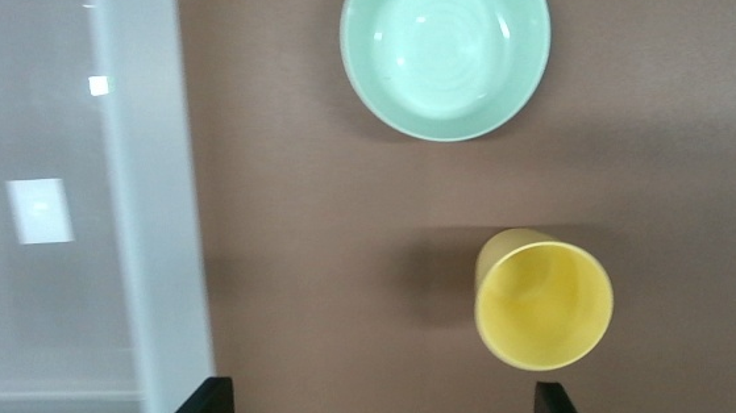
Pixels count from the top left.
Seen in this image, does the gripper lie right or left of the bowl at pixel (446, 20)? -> Left
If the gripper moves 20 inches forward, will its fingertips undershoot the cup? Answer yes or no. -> No
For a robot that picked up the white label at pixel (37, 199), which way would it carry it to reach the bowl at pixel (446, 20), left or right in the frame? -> Right
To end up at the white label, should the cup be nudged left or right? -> Left
